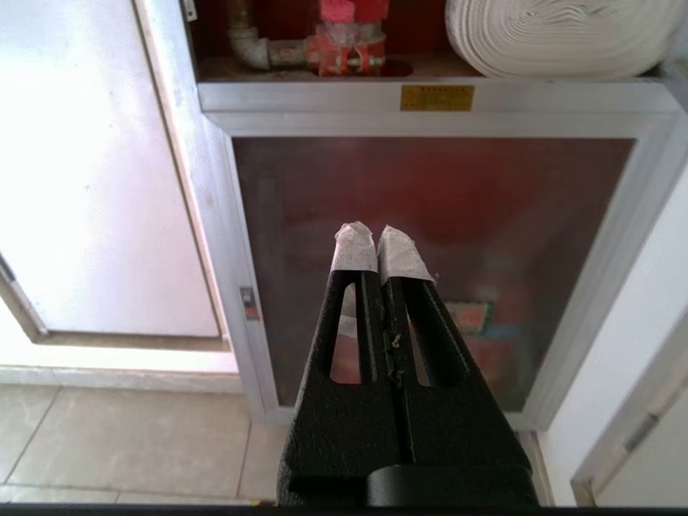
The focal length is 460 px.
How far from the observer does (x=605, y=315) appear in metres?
0.822

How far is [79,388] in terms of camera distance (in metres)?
1.368

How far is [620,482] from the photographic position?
0.834 m

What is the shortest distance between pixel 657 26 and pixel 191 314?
43.24 inches

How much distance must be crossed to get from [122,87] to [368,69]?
0.491 meters

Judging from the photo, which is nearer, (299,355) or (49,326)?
(299,355)

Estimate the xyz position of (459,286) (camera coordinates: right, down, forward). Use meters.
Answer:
(0.202, 0.049, 0.817)

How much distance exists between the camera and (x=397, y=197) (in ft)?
2.322

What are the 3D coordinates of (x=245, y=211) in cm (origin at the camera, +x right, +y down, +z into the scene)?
(-15.6, -7.3, 73.6)

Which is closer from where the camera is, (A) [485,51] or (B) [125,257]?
(A) [485,51]

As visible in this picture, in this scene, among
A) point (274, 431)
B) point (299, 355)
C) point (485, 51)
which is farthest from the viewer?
point (274, 431)

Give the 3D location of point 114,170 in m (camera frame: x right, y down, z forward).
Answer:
(-0.473, -0.179, 0.948)

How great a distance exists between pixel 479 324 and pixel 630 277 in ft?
0.845

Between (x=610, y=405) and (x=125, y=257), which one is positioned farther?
(x=125, y=257)

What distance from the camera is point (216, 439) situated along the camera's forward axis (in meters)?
1.251

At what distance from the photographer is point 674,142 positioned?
0.612 meters

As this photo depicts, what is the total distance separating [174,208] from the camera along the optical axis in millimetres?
1000

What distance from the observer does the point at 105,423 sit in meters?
1.285

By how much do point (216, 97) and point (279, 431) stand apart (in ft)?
3.115

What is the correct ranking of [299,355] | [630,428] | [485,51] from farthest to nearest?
[299,355]
[630,428]
[485,51]

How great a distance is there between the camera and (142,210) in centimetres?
100.6

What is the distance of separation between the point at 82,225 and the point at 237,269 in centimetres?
47.3

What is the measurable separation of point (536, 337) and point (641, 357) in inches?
7.41
